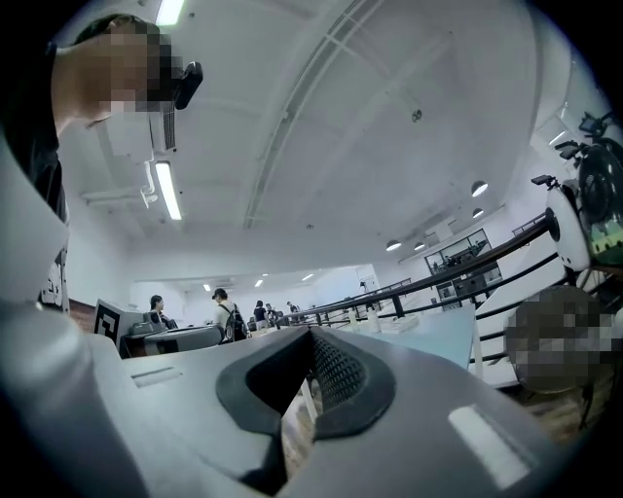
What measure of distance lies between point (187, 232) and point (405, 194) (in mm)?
6253

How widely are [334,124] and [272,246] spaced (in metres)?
3.19

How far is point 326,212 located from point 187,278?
4.04m

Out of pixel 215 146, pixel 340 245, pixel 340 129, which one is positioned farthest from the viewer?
pixel 340 245

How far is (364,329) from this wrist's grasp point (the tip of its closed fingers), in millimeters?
1355

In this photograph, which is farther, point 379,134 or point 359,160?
point 359,160

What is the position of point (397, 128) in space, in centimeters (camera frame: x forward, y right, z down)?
(209.0, 166.0, -237.6)

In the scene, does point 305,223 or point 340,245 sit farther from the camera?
point 340,245

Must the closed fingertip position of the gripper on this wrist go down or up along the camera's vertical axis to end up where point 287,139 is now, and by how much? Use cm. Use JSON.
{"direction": "up", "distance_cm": 194.1}

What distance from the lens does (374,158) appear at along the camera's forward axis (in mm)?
2735

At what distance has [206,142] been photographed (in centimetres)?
161.5

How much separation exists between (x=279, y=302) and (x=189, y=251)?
4.61 metres

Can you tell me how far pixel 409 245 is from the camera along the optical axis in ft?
21.99

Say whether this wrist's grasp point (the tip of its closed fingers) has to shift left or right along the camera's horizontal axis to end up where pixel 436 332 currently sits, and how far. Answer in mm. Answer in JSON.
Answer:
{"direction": "right", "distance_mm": 681}

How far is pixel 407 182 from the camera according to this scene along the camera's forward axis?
11.571 ft

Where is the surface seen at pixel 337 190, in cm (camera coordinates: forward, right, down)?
(348.7, 65.6, -156.0)

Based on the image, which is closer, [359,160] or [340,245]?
[359,160]

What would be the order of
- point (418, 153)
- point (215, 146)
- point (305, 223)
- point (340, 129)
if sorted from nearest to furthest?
point (215, 146) < point (340, 129) < point (418, 153) < point (305, 223)

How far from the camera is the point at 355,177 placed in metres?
3.21

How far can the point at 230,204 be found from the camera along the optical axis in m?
2.96

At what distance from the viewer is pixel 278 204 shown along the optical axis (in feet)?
11.58

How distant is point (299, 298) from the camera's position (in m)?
6.74

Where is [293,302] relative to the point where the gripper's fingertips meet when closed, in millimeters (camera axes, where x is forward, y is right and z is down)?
(6462, -798, 2273)

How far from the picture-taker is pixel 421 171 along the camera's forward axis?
3159 millimetres

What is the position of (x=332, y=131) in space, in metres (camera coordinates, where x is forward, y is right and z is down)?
(2.112, 0.369, -2.085)

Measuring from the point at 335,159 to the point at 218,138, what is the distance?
2107 millimetres

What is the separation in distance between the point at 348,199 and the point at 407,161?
1.82 metres
